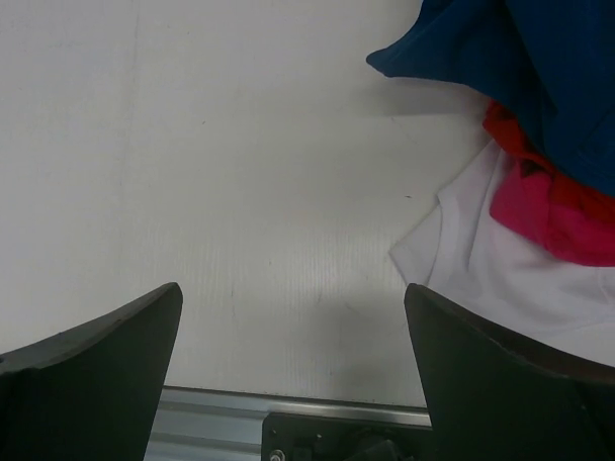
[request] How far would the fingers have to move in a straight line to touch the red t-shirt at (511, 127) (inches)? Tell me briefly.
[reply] From the end effector fingertips to the red t-shirt at (511, 127) it is 9.4 in.
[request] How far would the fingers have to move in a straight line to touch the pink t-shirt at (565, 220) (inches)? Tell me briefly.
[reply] From the end effector fingertips to the pink t-shirt at (565, 220) it is 10.0 in.
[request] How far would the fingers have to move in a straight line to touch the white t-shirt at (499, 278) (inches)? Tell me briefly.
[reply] From the end effector fingertips to the white t-shirt at (499, 278) it is 9.6 in.
